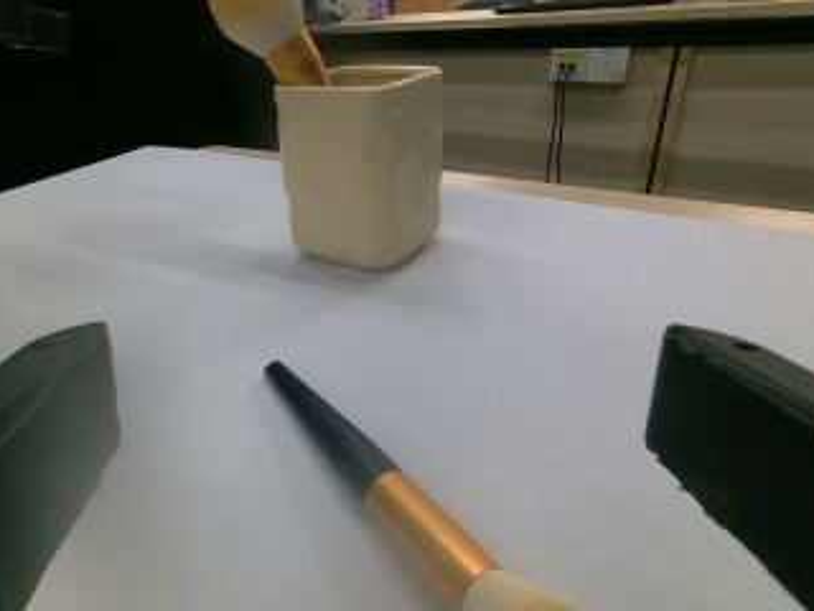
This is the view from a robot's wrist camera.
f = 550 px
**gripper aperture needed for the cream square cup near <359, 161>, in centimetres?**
9.6 cm

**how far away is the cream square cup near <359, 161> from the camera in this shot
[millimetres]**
300 mm

